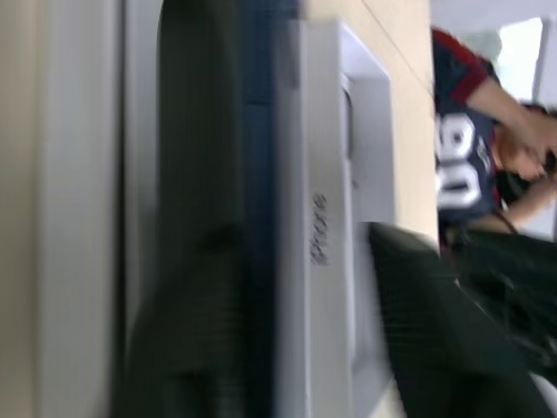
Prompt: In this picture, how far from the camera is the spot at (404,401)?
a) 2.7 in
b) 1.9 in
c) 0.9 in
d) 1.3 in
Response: a

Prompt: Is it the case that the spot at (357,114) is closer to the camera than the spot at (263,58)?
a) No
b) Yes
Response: a

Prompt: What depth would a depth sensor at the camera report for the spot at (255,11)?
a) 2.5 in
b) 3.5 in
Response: b

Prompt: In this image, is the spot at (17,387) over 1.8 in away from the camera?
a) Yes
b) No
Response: a

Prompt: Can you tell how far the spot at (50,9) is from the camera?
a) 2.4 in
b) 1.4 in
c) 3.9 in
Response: c

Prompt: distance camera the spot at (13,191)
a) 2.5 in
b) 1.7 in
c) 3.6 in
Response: c

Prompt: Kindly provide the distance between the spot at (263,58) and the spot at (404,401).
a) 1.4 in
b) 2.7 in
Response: b

